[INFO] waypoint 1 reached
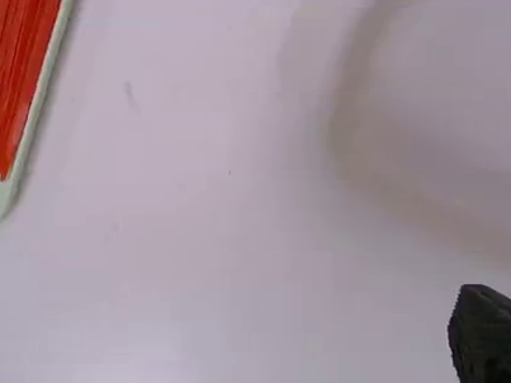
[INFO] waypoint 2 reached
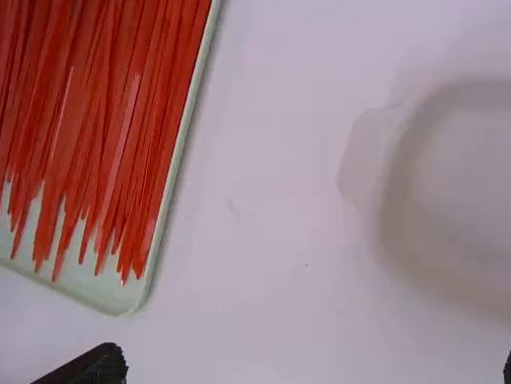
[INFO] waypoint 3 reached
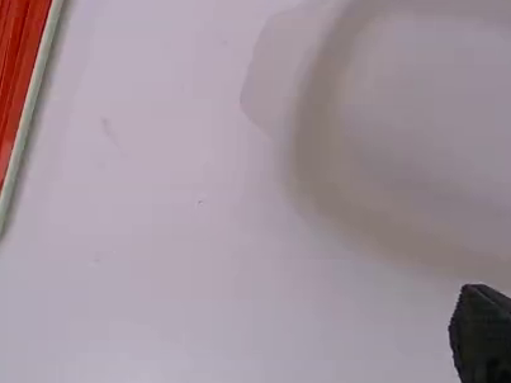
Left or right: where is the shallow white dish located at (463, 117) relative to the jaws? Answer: Right.
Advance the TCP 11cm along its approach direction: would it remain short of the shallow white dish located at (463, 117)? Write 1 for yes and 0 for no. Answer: 1
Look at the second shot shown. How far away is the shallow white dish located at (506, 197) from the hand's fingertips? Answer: About 20.9cm.
